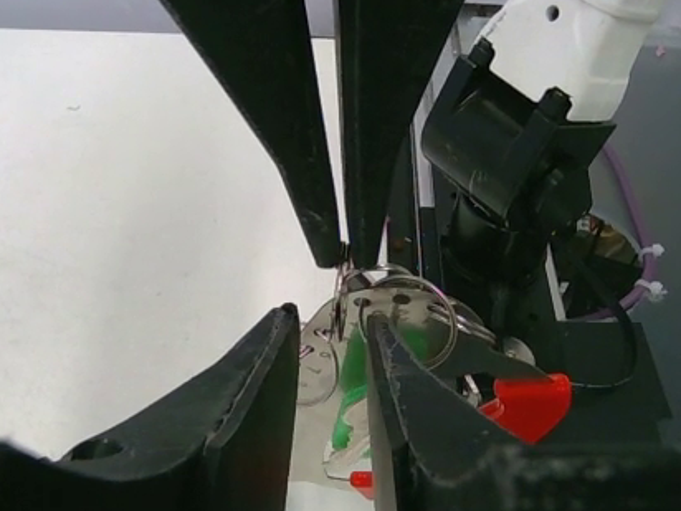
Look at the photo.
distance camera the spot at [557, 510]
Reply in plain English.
That's 3.1 cm.
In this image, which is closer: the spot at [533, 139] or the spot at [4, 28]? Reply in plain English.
The spot at [533, 139] is closer to the camera.
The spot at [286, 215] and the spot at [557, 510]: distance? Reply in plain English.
About 43.1 cm apart.
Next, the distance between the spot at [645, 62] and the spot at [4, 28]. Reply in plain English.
That's roughly 58.7 cm.
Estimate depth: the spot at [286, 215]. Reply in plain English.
About 45.8 cm.
